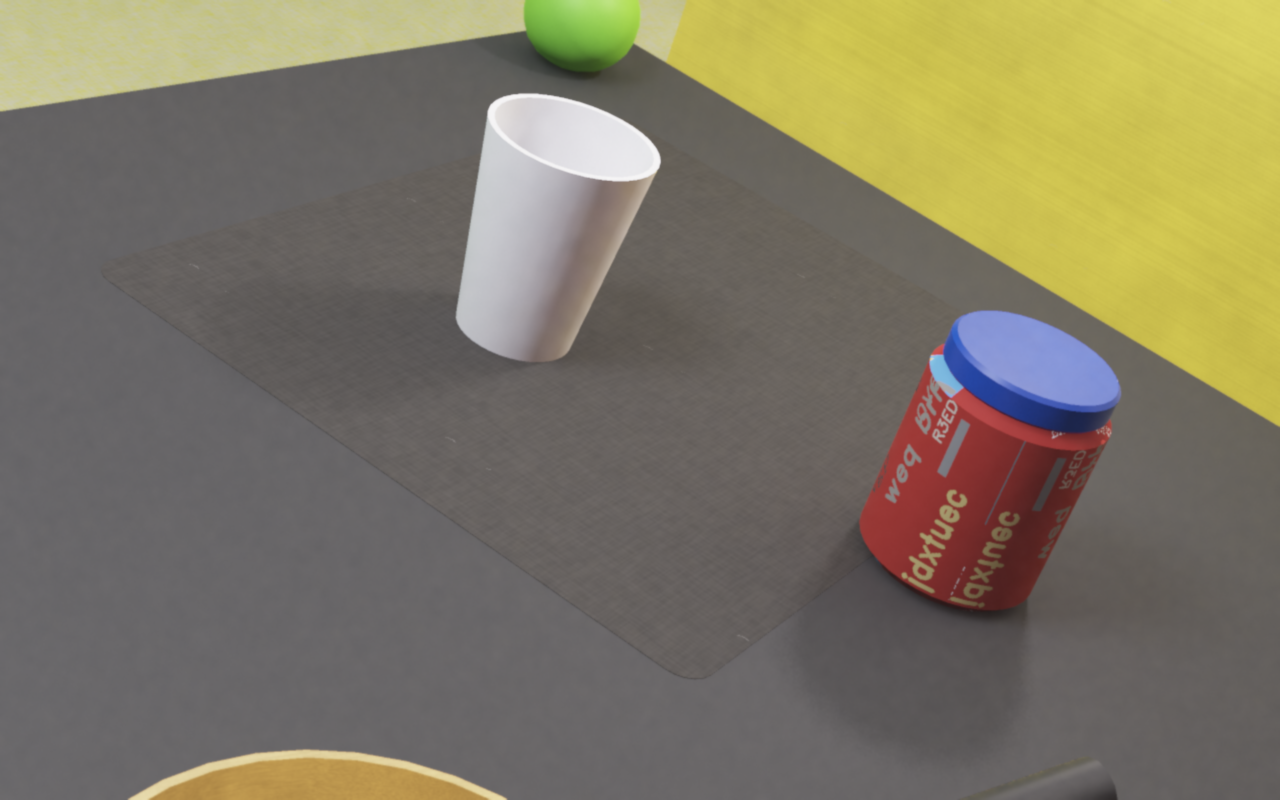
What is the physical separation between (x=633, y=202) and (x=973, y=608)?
0.249m

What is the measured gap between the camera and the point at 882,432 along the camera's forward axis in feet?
3.420

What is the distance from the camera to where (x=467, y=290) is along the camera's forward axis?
98.7 centimetres

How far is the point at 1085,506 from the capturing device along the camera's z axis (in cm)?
104.3

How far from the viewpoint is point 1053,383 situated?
877mm

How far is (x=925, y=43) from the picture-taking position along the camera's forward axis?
1.430 m

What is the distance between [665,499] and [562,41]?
47.4cm

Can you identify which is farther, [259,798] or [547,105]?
[547,105]

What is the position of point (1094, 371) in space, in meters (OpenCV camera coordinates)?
(0.205, -0.013, 0.901)

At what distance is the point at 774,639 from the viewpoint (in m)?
0.856

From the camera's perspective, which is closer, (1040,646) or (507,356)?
(1040,646)

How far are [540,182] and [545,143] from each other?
0.252 ft

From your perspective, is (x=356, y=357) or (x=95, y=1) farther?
(x=95, y=1)

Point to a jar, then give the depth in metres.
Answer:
(989, 461), 0.875 metres

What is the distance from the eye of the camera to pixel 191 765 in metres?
0.688

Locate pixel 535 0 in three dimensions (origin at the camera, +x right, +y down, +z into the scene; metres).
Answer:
(-0.068, -0.261, 1.305)

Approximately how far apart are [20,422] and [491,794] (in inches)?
13.38

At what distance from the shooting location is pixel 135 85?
8.337 ft
